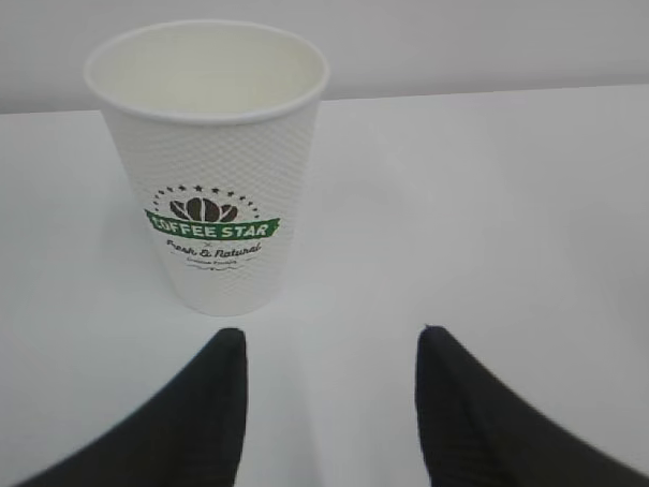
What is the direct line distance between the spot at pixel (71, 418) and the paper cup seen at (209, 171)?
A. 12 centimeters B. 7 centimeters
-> A
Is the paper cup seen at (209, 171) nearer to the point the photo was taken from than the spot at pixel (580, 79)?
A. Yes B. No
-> A
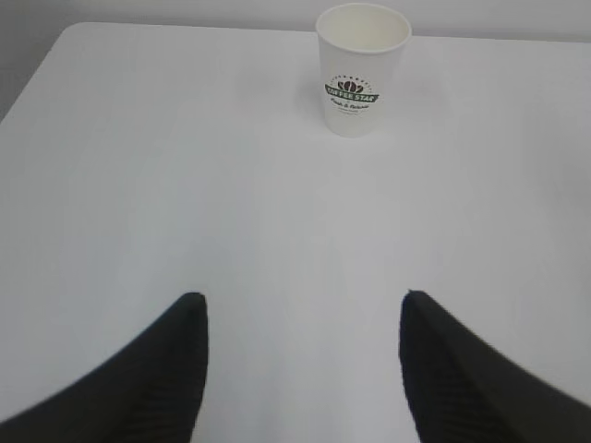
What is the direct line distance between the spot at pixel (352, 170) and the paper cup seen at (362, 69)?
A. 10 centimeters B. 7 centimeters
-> A
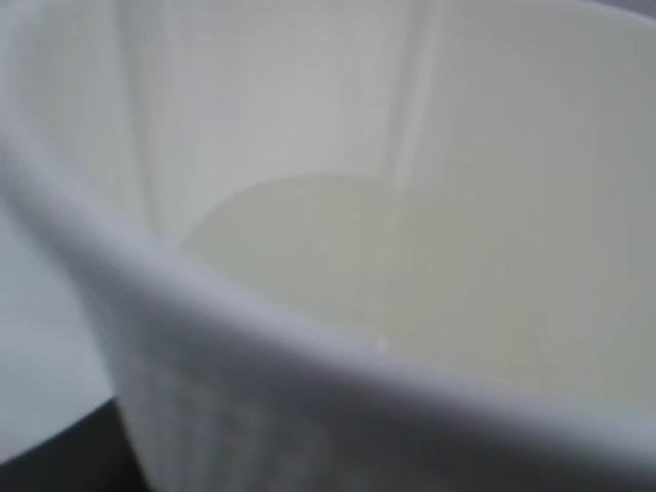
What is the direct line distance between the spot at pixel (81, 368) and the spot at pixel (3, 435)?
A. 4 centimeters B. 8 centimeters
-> A
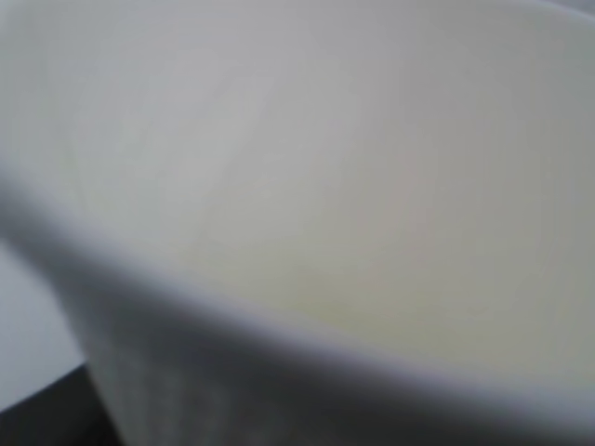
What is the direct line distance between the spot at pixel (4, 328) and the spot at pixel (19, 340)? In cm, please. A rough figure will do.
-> 1 centimeter.
